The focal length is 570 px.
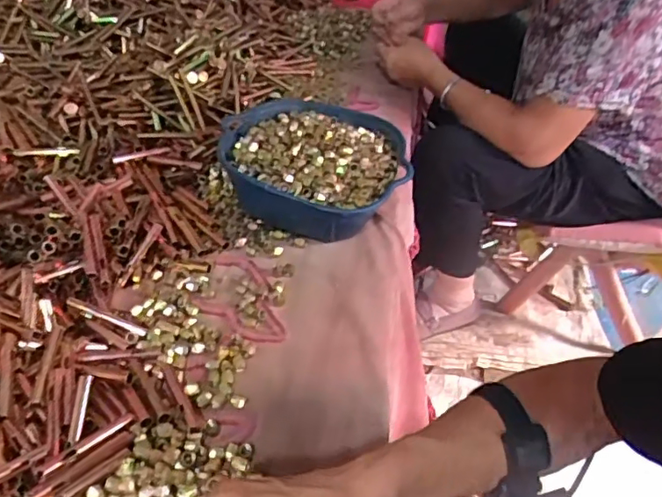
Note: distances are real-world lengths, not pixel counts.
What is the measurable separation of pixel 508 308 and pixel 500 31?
2.082 ft

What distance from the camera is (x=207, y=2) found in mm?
1056

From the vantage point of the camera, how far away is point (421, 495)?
363mm

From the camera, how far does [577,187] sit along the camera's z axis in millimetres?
961

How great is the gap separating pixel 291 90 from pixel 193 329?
1.712 feet

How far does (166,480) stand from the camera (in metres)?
0.45

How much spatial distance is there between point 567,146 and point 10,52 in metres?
0.98

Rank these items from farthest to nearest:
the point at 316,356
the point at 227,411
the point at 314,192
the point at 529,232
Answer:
the point at 529,232, the point at 314,192, the point at 316,356, the point at 227,411

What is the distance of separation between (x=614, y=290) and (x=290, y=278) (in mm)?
727

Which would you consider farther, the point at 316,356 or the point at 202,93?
the point at 202,93

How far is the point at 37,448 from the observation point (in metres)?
0.46

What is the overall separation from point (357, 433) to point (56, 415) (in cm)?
25.8

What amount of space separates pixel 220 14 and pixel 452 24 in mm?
507

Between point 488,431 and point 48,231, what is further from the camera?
point 48,231

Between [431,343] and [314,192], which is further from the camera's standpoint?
[431,343]

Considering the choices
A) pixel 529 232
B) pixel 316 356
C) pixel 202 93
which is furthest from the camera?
pixel 529 232

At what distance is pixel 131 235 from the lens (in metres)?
0.63

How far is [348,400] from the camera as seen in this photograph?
53.8 cm

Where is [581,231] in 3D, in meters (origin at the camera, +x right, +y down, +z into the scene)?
(0.447, -0.031, 1.009)

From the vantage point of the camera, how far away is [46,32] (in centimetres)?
106.9

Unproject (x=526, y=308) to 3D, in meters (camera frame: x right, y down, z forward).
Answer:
(0.437, 0.135, 1.266)

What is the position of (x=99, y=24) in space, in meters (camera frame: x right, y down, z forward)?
(-0.446, -0.432, 1.090)

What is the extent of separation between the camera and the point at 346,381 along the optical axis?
556mm
